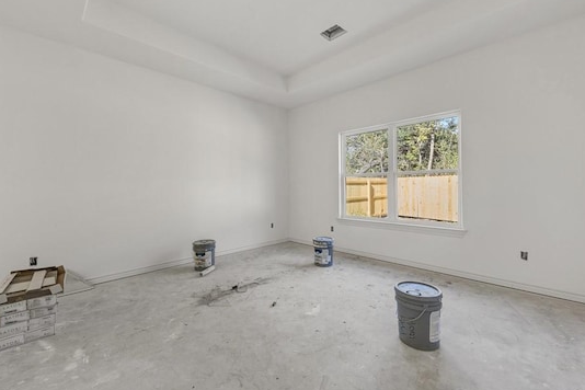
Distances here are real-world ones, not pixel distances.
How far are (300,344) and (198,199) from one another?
123 inches

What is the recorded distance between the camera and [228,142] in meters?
5.01

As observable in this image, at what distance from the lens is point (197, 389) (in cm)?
177

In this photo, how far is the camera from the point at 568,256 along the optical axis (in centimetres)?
294

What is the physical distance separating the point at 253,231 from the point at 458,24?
443 centimetres

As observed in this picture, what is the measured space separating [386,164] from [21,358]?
183 inches

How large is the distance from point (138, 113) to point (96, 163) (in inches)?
35.2

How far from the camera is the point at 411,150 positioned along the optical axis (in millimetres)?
4211

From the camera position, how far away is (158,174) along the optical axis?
416 centimetres

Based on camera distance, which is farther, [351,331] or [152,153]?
[152,153]

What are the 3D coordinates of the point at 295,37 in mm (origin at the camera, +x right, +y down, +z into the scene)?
(34, -2155, 3696)

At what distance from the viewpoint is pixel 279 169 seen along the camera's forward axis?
5.94 metres

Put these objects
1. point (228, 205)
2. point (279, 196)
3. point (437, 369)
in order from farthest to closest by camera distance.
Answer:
point (279, 196) → point (228, 205) → point (437, 369)

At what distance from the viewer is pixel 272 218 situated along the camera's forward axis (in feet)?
19.1

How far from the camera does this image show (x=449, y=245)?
3767mm

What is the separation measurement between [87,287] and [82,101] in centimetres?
228

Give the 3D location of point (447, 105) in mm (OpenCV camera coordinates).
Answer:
(2114, -1227, 3729)

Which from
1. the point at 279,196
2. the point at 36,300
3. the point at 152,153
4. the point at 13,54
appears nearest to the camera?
the point at 36,300

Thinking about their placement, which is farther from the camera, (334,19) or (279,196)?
(279,196)

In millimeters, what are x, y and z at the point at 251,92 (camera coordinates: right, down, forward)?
(-748, -1864, 4941)

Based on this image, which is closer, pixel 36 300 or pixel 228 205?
pixel 36 300

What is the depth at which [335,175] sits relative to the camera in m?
5.24

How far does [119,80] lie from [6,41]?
3.57 feet
